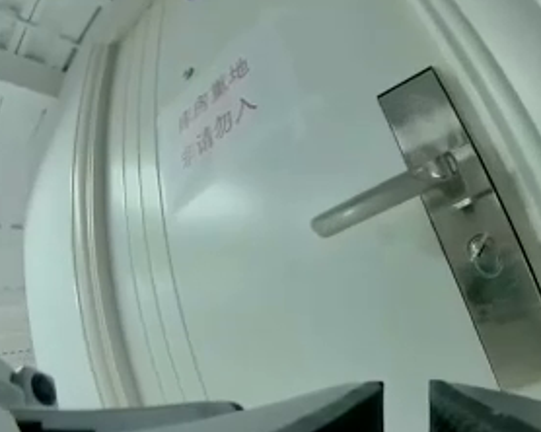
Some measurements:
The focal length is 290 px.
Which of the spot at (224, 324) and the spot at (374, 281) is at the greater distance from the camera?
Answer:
The spot at (224, 324) is further.
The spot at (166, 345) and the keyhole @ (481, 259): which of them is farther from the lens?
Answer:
The spot at (166, 345) is further.
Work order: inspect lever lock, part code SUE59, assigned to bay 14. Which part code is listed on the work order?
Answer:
The part code listed is SUE59.
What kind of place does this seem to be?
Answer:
It looks like an indoor spot right in front of a closed door.
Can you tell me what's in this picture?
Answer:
A tilted, close-up view shows a pale door with a lever handle on a long plate and a paper sign with Chinese characters, with dark gripper tips along the bottom edge.
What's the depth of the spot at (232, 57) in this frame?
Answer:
The camera is 20.6 inches from the spot at (232, 57).
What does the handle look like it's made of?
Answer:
It looks like it's made of silvery metal.
